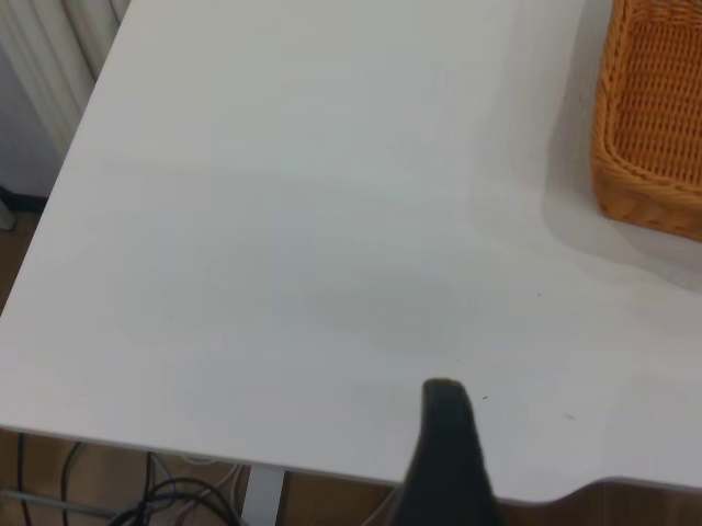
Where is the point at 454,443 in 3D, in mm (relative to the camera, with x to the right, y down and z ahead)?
(14, 26, 100)

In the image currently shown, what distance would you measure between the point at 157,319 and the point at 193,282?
0.04 m

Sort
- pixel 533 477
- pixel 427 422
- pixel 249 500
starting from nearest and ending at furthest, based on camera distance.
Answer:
pixel 427 422 < pixel 533 477 < pixel 249 500

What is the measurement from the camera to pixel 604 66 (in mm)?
519

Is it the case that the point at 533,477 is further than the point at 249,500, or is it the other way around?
the point at 249,500

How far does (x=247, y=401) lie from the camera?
477 millimetres

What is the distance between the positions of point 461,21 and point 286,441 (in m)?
0.43

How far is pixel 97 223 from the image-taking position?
1.776 feet

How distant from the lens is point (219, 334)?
0.50 metres

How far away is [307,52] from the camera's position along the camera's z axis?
627mm

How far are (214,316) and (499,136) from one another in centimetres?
28.8

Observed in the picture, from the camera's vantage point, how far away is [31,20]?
2.531 feet

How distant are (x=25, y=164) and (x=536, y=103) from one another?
106.1cm

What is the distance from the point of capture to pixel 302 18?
647mm

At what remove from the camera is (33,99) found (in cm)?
86.9

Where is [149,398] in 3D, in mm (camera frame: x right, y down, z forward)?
(-147, 90, 477)

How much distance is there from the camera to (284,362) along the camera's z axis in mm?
491

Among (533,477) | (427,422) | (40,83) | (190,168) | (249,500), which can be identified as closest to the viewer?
(427,422)

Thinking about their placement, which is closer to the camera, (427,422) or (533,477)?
(427,422)

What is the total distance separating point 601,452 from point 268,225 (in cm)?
30.0

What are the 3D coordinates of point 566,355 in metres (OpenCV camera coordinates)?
(0.153, 0.063, 0.498)

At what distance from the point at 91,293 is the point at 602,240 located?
401mm

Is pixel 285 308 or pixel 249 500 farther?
pixel 249 500
